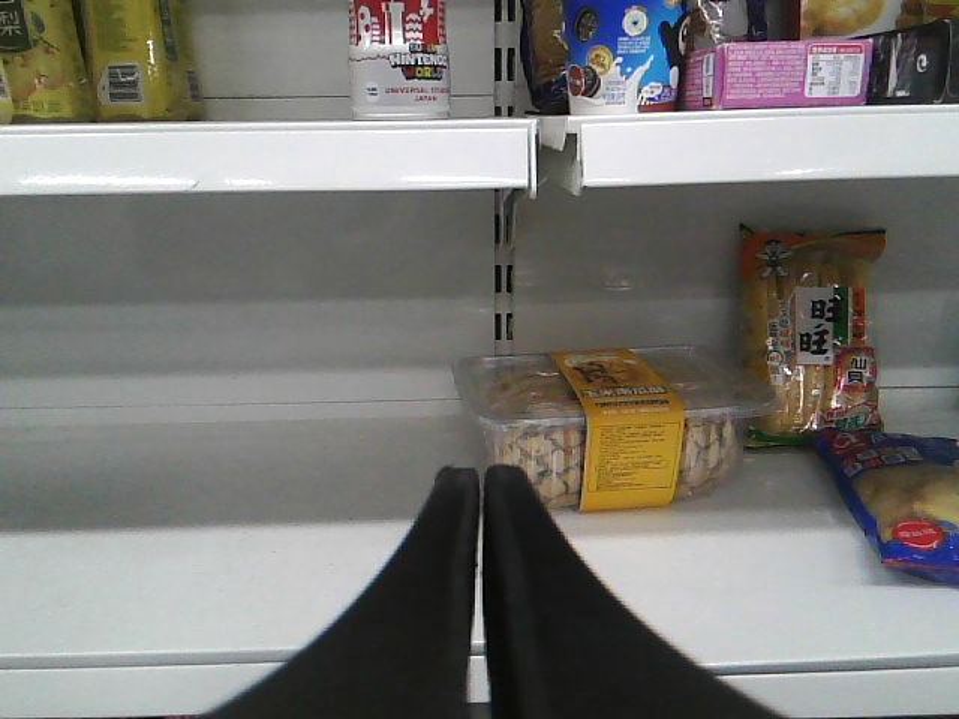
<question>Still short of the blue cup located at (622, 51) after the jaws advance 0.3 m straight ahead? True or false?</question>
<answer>true</answer>
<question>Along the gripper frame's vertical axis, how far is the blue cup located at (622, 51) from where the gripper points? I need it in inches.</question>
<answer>2.7 in up</answer>
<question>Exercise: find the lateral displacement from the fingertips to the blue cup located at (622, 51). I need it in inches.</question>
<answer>3.5 in right</answer>
